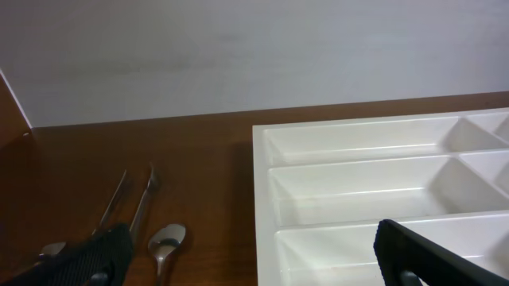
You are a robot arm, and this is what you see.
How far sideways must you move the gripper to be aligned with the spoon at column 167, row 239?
left 10.4 centimeters

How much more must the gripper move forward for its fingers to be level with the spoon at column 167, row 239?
15.3 centimeters

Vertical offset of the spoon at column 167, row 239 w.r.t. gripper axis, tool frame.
down 16.4 centimeters

